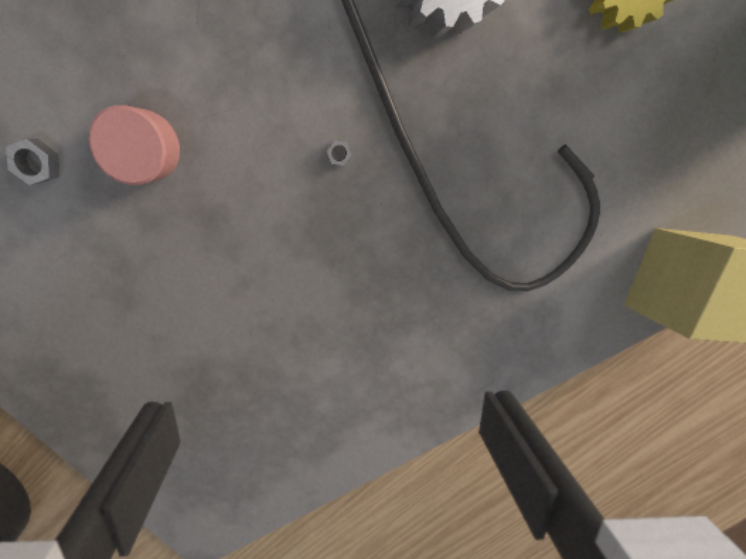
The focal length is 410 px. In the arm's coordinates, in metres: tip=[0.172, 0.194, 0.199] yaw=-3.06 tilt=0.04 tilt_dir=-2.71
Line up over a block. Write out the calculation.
Block: pixel (712, 286)
Where the gripper would land: (317, 277)
Gap right in the picture ≈ 0.172 m
Gap up in the picture ≈ 0.002 m
Picture right, in the arm's axes = (cos(yaw), sin(yaw)) = (cos(-3.06), sin(-3.06)) = (-0.997, -0.082)
Picture up, in the arm's axes = (-sin(yaw), cos(yaw)) = (0.082, -0.997)
Move = gap right · picture right + gap up · picture up = 0.172 · (-0.997, -0.082) + 0.002 · (0.082, -0.997) = (-0.171, -0.016) m
Goal = tip + move = (0.172, 0.194) + (-0.171, -0.016) = (0.001, 0.178) m
Distance to move = √((-0.171)² + (-0.016)²) = 0.172 m
Lined up before moving (within 0.02 m)? 0.172 ≥ 0.02, so no
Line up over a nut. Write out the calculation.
Nut: pixel (347, 153)
Where the gripper would land: (317, 277)
Gap right in the picture ≈ 0.015 m
Gap up in the picture ≈ 0.059 m
Picture right, in the arm's axes = (cos(yaw), sin(yaw)) = (cos(-3.06), sin(-3.06)) = (-0.997, -0.082)
Picture up, in the arm's axes = (-sin(yaw), cos(yaw)) = (0.082, -0.997)
Move = gap right · picture right + gap up · picture up = 0.015 · (-0.997, -0.082) + 0.059 · (0.082, -0.997) = (-0.010, -0.060) m
Goal = tip + move = (0.172, 0.194) + (-0.010, -0.060) = (0.162, 0.134) m
Distance to move = √((-0.010)² + (-0.060)²) = 0.061 m
Lined up before moving (within 0.02 m)? 0.061 ≥ 0.02, so no
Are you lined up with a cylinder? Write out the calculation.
Cylinder: pixel (133, 145)
Where the gripper would land: (317, 277)
Gap right in the picture ≈ -0.070 m
Gap up in the picture ≈ 0.064 m
Picture right, in the arm's axes = (cos(yaw), sin(yaw)) = (cos(-3.06), sin(-3.06)) = (-0.997, -0.082)
Picture up, in the arm's axes = (-sin(yaw), cos(yaw)) = (0.082, -0.997)
Move = gap right · picture right + gap up · picture up = -0.070 · (-0.997, -0.082) + 0.064 · (0.082, -0.997) = (0.075, -0.058) m
Goal = tip + move = (0.172, 0.194) + (0.075, -0.058) = (0.247, 0.136) m
Distance to move = √(0.075² + (-0.058)²) = 0.095 m
Lined up (within 0.02 m)? 0.095 ≥ 0.02, so no
